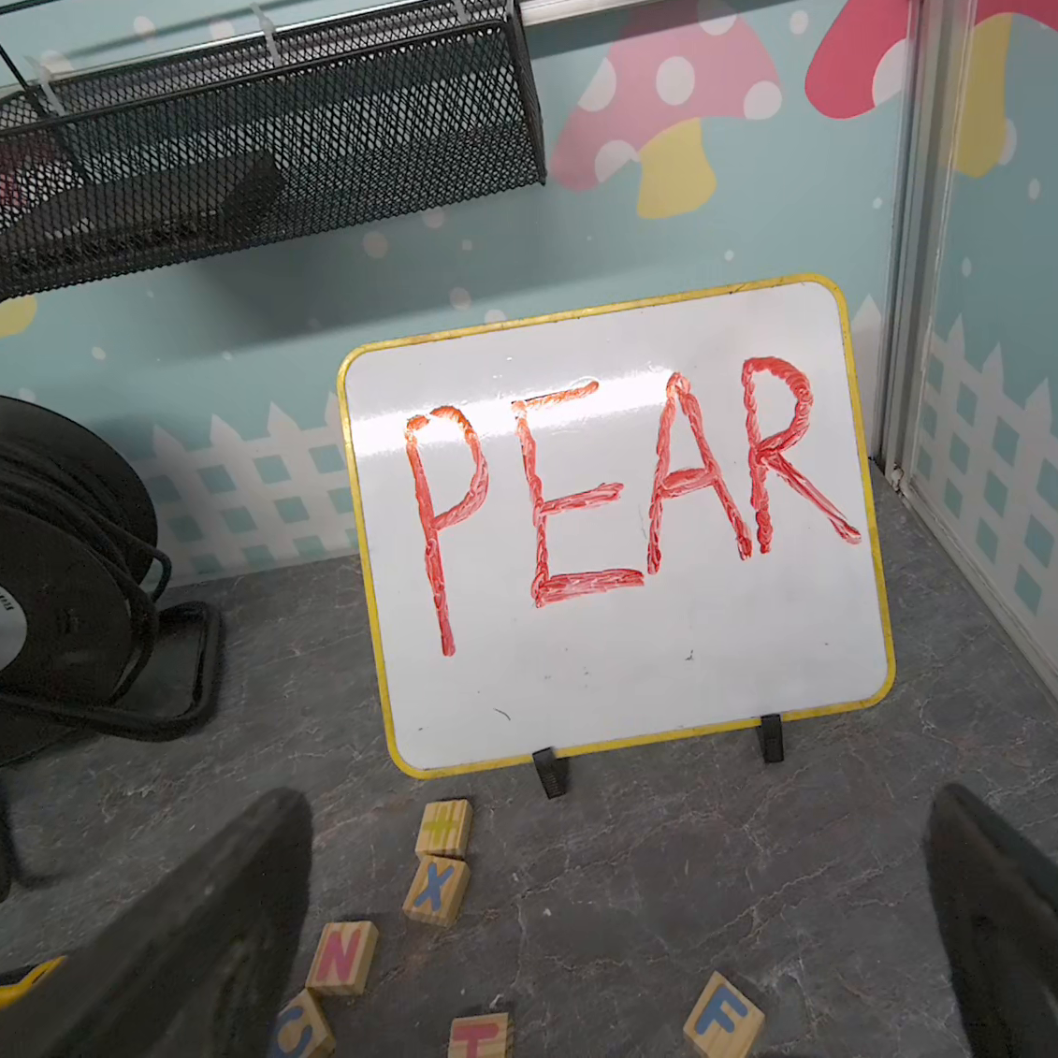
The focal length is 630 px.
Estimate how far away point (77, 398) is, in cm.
61.5
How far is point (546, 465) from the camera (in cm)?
43.3
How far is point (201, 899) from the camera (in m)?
0.069
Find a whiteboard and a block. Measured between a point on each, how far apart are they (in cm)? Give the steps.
Whiteboard: pixel (611, 654), depth ≈ 43.5 cm
Block: pixel (349, 938), depth ≈ 37.1 cm
Offset in the image plane ≈ 20.9 cm
Depth offset = 43.5 - 37.1 = 6.4 cm
Distance = sqrt(offset in the image plane^2 + depth offset^2) = sqrt(20.9^2 + 6.4^2) = 21.9 cm
